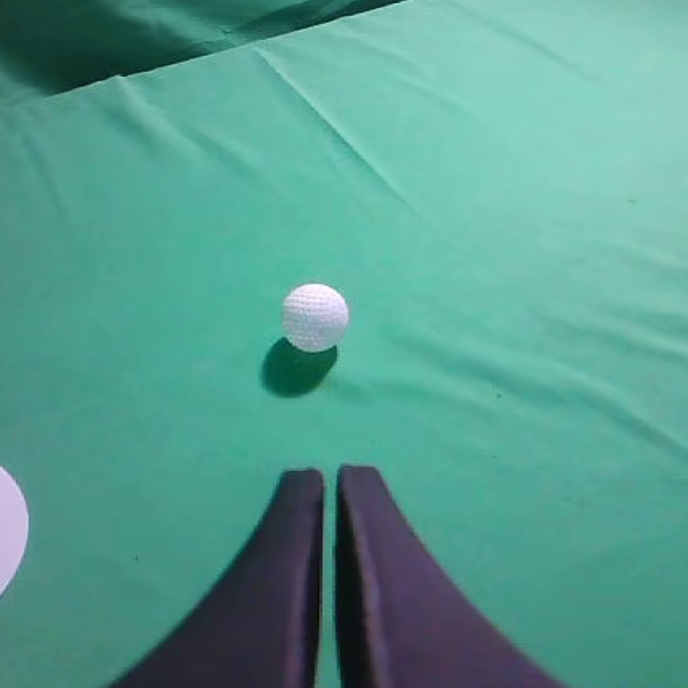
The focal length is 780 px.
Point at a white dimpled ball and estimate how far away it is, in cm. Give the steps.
Position in the image: (316, 316)
Endpoints: (316, 284), (316, 351)
Size in pixels = 351 - 284 = 67 px
True size ≈ 3.8 cm
Distance = focal length · true size / size in pixels = 780 · 3.8 / 67 = 44.2 cm
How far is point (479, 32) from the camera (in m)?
0.741
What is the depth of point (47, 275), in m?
0.527
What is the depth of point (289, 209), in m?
0.565
